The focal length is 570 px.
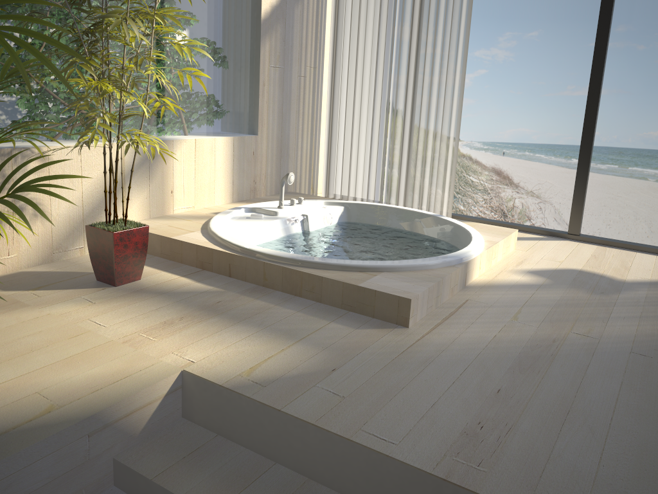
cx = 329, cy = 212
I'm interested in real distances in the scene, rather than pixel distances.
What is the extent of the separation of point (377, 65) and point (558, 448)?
3438 millimetres

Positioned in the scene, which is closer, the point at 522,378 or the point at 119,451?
the point at 119,451

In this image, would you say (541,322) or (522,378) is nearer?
(522,378)

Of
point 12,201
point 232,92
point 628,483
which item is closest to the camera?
point 628,483

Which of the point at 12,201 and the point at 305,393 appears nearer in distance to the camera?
the point at 305,393

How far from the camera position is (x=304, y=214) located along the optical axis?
3770 mm

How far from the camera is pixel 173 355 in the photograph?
1975mm

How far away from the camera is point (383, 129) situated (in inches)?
180

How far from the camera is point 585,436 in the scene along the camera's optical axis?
1.62 metres

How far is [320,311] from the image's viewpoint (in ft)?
8.01

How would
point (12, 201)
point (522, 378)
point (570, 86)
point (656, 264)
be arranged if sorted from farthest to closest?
point (570, 86), point (656, 264), point (12, 201), point (522, 378)

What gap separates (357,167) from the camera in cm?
469

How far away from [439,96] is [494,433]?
304cm

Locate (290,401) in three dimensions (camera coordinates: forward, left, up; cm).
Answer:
(172, 12, -57)

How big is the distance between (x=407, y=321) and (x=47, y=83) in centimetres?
208

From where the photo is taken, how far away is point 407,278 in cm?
255

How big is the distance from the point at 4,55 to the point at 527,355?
2607 mm

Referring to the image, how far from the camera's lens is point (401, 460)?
58.0 inches

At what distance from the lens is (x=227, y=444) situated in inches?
69.9

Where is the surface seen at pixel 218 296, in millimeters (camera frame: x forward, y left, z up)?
(2550, 497, -376)

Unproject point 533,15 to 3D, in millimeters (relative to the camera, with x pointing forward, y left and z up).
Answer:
(13001, -4678, 4500)

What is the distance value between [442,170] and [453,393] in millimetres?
2719

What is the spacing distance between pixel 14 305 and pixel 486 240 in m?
2.43
